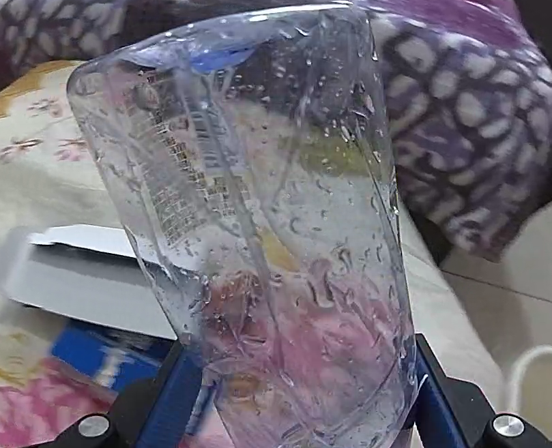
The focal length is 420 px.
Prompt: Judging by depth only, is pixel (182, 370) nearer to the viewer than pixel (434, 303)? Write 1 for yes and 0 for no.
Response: 1

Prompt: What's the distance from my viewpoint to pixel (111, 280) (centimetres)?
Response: 24.7

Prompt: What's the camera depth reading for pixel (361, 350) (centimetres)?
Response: 9.0

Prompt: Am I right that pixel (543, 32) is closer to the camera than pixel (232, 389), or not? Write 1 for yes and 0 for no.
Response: 0

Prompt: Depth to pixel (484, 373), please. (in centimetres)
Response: 26.6

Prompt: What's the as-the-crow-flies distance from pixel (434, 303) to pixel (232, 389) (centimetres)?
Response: 26.3

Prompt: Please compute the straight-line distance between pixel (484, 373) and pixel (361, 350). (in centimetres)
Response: 23.4

